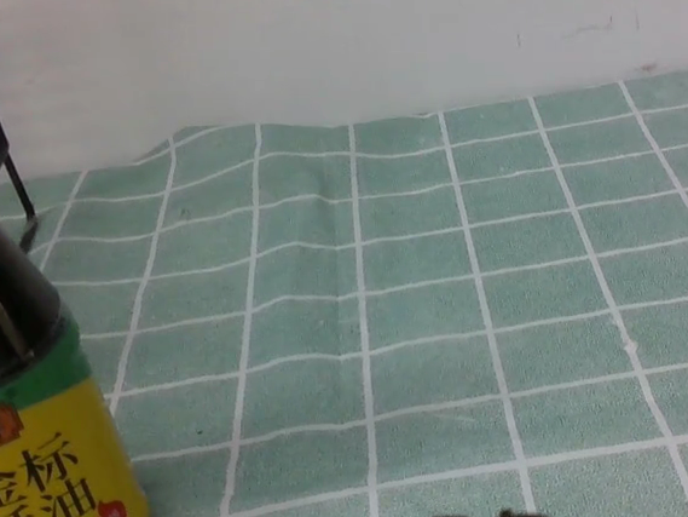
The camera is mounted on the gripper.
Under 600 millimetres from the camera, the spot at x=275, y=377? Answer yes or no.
Yes.
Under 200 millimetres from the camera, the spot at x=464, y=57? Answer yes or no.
No.
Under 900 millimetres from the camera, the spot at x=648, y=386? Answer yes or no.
Yes.
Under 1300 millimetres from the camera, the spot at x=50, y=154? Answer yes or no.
Yes.
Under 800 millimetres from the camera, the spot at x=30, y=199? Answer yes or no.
Yes.
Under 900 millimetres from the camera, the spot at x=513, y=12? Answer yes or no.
Yes.
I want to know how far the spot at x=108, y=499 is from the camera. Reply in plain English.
It's 324 millimetres away.
